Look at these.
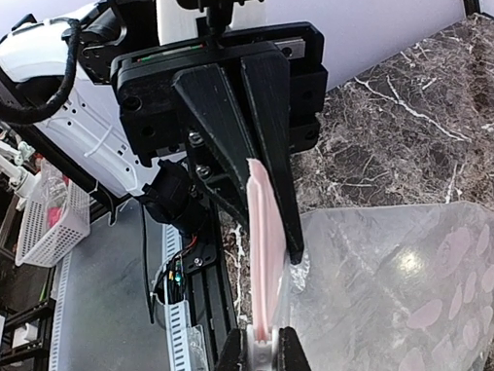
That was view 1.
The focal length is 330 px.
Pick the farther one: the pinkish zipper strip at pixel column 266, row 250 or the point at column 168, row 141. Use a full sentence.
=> For the pinkish zipper strip at pixel column 266, row 250 versus the point at column 168, row 141, the deeper object is the point at column 168, row 141.
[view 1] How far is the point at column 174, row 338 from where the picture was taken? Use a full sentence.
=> The estimated depth of the point at column 174, row 338 from the camera is 0.481 m.
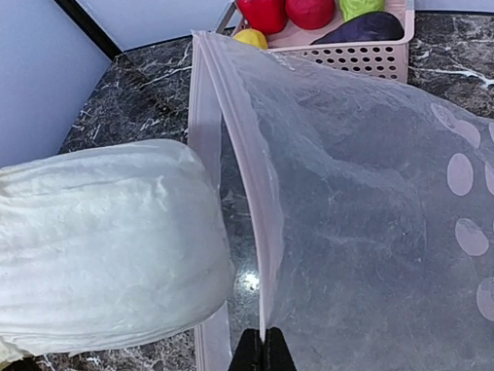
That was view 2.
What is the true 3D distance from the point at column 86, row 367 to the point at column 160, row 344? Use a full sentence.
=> Going straight from the point at column 86, row 367 to the point at column 160, row 344 covers 0.145 m.
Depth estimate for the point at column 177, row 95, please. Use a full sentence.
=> Along the camera's viewing axis, the point at column 177, row 95 is 0.574 m out.
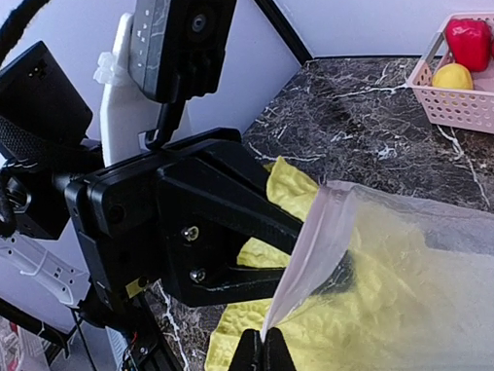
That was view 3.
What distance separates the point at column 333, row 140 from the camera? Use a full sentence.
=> The depth of the point at column 333, row 140 is 0.578 m.
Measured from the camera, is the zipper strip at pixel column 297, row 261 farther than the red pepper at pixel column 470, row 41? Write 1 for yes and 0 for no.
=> 0
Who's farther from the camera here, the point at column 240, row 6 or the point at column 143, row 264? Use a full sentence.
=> Of the point at column 240, row 6 and the point at column 143, row 264, the camera is farther from the point at column 240, row 6.
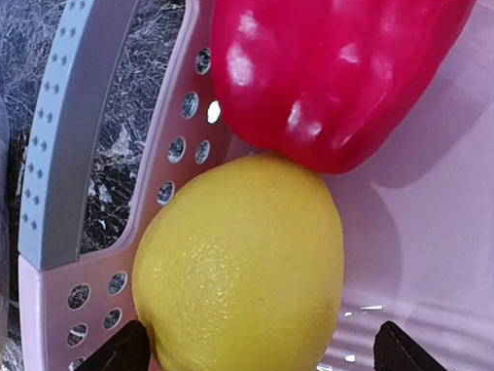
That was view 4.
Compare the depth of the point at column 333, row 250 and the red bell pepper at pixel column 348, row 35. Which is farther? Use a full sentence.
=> Between the point at column 333, row 250 and the red bell pepper at pixel column 348, row 35, the one lying at greater depth is the point at column 333, row 250.
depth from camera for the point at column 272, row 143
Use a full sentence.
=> The distance from the camera to the point at column 272, row 143 comes out to 0.086 m.
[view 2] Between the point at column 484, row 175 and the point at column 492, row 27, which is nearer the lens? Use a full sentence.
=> Between the point at column 492, row 27 and the point at column 484, row 175, the one that comes first in depth is the point at column 484, row 175.
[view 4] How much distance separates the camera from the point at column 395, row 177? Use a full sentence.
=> The z-distance from the camera to the point at column 395, row 177 is 0.114 m.
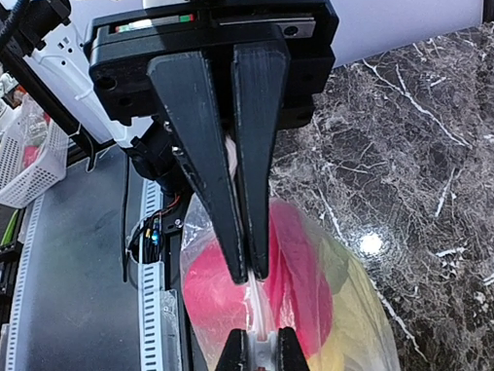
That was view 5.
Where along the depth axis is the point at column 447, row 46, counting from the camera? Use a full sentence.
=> Measured from the camera, the point at column 447, row 46 is 0.546 m away.
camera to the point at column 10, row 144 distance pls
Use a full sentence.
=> From the viewpoint of this photo, the point at column 10, row 144 is 0.837 m away.
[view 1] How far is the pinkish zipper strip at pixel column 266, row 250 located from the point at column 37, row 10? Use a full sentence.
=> Measured in 3D, the distance from the pinkish zipper strip at pixel column 266, row 250 to the point at column 37, row 10 is 0.635 m.
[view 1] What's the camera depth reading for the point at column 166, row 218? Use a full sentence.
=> Measured from the camera, the point at column 166, row 218 is 0.521 m away.
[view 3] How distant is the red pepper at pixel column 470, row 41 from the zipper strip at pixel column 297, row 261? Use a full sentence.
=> Measured point to point, the zipper strip at pixel column 297, row 261 and the red pepper at pixel column 470, row 41 are 0.498 m apart.
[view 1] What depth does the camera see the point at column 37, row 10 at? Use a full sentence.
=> The z-distance from the camera to the point at column 37, row 10 is 0.469 m.
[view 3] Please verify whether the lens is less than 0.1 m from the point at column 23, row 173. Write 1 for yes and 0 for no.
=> 0
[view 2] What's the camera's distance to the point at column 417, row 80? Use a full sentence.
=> From the lens, the point at column 417, row 80 is about 0.375 m away.
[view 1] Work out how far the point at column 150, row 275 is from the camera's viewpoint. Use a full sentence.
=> The point at column 150, row 275 lies at roughly 0.592 m from the camera.
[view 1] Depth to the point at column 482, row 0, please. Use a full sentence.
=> The depth of the point at column 482, row 0 is 0.539 m.
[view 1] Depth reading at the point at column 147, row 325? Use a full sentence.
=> As far as I can tell, the point at column 147, row 325 is 0.526 m from the camera.
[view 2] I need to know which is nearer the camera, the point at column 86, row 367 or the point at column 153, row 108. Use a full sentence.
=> Weighing the point at column 86, row 367 against the point at column 153, row 108 for camera distance, the nearer is the point at column 86, row 367.
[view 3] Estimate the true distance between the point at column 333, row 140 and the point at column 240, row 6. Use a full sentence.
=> Between the point at column 333, row 140 and the point at column 240, row 6, the distance is 0.455 m.
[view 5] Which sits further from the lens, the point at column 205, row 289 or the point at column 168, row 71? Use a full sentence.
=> Measured from the camera, the farther of the point at column 168, row 71 and the point at column 205, row 289 is the point at column 205, row 289.
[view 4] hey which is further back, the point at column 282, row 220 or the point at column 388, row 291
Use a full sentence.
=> Seen from the camera, of the point at column 282, row 220 and the point at column 388, row 291 the further one is the point at column 388, row 291.
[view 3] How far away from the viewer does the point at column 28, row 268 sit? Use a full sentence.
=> The point at column 28, row 268 is at a depth of 0.422 m.
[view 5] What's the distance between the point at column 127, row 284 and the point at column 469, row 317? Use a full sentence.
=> The vector from the point at column 127, row 284 to the point at column 469, row 317 has a length of 0.492 m.
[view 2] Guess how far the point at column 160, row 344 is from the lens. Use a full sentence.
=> The estimated depth of the point at column 160, row 344 from the camera is 0.363 m.
